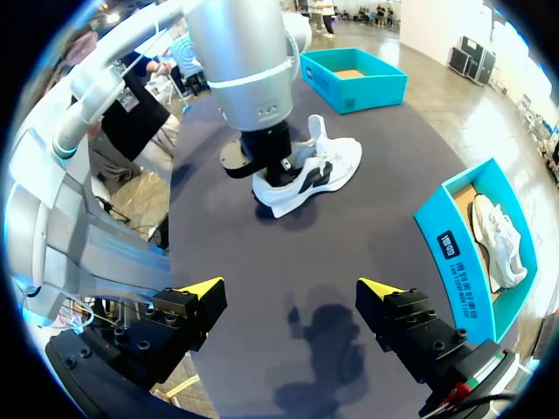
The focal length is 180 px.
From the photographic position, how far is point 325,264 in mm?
372

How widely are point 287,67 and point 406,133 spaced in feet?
1.669

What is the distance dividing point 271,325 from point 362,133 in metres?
0.578

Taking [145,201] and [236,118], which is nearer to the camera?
[236,118]

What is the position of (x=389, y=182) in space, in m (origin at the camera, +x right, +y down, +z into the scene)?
(0.251, -0.082, 0.422)

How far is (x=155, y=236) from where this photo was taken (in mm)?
978

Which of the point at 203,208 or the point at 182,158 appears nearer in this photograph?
the point at 203,208

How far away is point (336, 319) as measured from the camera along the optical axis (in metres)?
0.320

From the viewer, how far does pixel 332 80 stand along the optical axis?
0.465m

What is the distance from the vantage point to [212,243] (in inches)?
17.08

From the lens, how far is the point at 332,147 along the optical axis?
394 millimetres

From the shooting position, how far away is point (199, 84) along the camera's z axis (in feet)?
8.427

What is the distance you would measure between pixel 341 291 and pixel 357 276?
47 millimetres

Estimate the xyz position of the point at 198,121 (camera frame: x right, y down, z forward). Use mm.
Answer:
(-430, -431, 695)

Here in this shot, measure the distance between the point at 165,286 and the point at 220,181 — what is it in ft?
2.081

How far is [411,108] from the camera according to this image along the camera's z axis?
530 millimetres

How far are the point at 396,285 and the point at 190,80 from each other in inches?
161.47

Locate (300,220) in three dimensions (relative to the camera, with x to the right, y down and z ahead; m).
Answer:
(0.021, 0.013, 0.421)

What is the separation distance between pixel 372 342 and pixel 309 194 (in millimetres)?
362

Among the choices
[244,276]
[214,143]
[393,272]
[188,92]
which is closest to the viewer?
[393,272]

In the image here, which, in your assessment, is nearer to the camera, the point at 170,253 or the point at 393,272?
the point at 393,272

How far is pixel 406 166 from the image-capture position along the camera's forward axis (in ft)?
1.421

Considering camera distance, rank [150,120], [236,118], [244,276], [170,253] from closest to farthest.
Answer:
1. [236,118]
2. [244,276]
3. [170,253]
4. [150,120]
